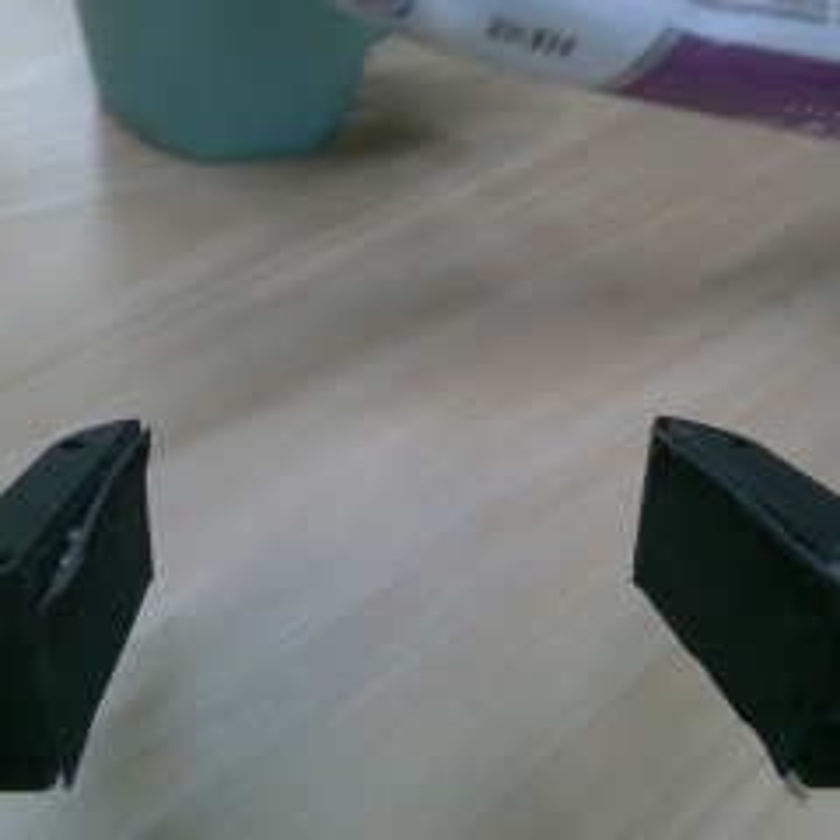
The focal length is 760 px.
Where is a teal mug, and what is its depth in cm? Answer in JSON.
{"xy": [225, 75], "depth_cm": 17.3}
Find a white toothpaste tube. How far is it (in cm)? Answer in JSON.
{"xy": [820, 68], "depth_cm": 14.7}
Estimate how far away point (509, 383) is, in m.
0.17
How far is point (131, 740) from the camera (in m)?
0.12
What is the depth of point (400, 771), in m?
0.12
